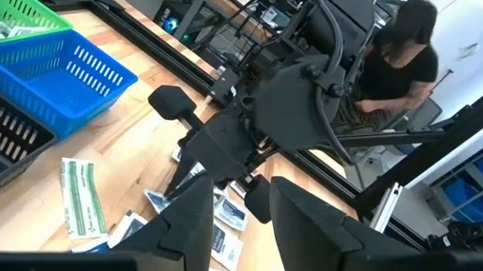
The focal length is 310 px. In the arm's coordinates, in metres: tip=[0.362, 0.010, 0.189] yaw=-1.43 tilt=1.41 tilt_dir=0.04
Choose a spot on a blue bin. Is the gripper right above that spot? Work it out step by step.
Blue bin: pixel (49, 70)
Where the gripper would land: below the picture
Offset right in the picture ≈ -0.166 m
Offset up in the picture ≈ 0.312 m
Picture right, in the arm's axes = (cos(yaw), sin(yaw)) = (cos(-1.43), sin(-1.43)) = (0.140, -0.990)
Picture up, in the arm's axes = (-sin(yaw), cos(yaw)) = (0.990, 0.140)
Move = offset right · picture right + offset up · picture up = -0.166 · (0.140, -0.990) + 0.312 · (0.990, 0.140) = (0.286, 0.208) m
Goal = tip + move = (0.362, 0.010) + (0.286, 0.208) = (0.648, 0.218) m
Distance to move = √(0.286² + 0.208²) = 0.354 m
Lined up (within 0.02 m)? 0.354 ≥ 0.02, so no
